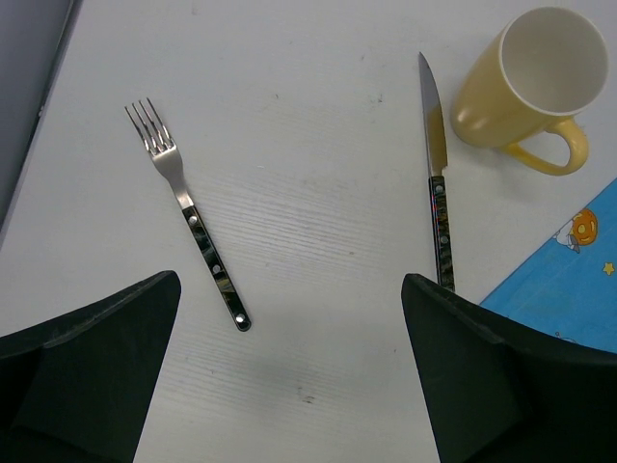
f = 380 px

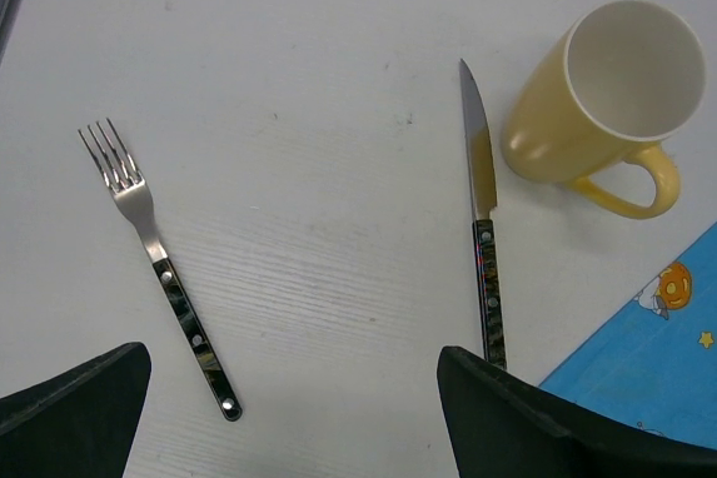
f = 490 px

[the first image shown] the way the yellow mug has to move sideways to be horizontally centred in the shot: left.
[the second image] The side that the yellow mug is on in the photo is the right.
